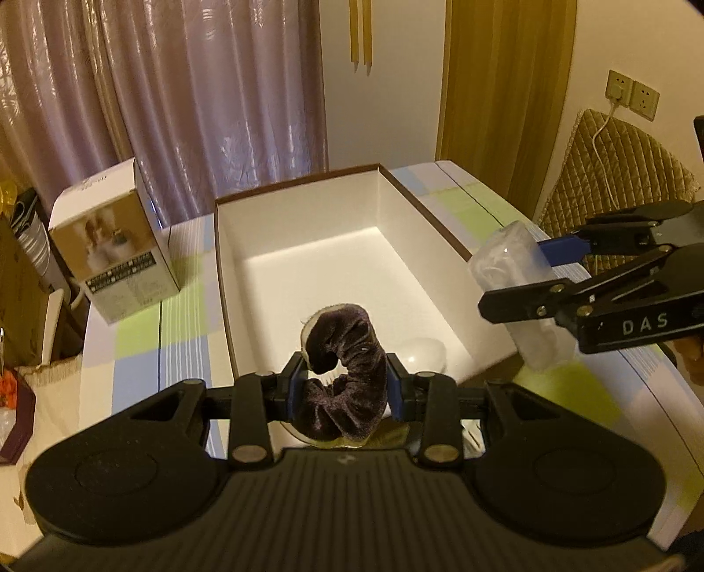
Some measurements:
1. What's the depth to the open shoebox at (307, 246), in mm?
Roughly 498 mm from the viewpoint.
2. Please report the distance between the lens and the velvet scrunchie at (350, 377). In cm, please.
Depth: 12.8 cm.
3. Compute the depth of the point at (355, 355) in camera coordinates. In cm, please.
Close to 13.0 cm.
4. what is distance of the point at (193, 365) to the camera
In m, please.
0.353 m from the camera.
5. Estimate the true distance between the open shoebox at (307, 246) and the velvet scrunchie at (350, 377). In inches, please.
Best guess: 15.2 in.
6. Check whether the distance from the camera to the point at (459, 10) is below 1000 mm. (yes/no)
Yes.
